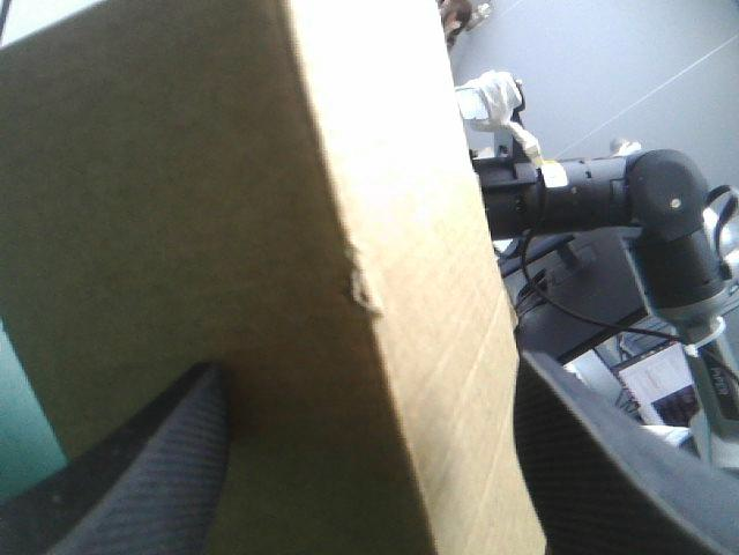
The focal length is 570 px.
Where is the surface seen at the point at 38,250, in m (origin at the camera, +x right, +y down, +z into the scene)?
(-0.069, 0.000, 0.123)

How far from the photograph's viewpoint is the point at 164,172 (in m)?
0.108

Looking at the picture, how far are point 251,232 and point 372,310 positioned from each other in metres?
0.027

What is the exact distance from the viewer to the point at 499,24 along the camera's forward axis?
1420mm

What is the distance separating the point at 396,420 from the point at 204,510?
3.8 cm

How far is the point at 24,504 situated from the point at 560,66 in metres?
1.492

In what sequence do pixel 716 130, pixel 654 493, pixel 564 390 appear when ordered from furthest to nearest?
pixel 716 130, pixel 564 390, pixel 654 493

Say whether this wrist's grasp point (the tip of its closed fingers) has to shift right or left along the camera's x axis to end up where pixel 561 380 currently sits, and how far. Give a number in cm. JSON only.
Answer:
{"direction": "right", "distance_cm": 3.3}

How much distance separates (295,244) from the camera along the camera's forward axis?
104mm

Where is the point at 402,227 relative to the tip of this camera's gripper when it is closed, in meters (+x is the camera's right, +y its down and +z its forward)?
(0.007, -0.036, 0.009)

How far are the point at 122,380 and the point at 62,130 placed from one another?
0.178 feet

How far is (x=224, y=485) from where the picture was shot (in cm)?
12.7

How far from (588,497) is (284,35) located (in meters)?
0.086

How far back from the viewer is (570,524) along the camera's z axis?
9.3 centimetres

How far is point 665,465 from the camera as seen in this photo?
0.249 ft

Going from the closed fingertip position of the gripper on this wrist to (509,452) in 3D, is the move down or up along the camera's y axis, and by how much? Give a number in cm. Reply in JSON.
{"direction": "down", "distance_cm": 3.4}

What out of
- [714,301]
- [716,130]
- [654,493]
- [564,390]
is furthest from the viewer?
[716,130]

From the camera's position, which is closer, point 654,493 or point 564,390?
point 654,493

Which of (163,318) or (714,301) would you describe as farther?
(714,301)

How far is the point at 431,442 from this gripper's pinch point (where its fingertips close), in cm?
1.6

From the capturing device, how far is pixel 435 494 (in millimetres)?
119

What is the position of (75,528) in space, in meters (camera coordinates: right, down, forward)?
(-0.032, 0.031, 0.064)

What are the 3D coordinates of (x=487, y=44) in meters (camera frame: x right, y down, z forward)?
(0.307, -0.511, 1.433)

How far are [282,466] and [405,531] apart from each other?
0.093ft

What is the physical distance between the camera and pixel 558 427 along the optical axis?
0.096 m

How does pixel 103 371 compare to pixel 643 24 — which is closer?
pixel 103 371

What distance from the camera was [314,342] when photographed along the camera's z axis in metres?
0.109
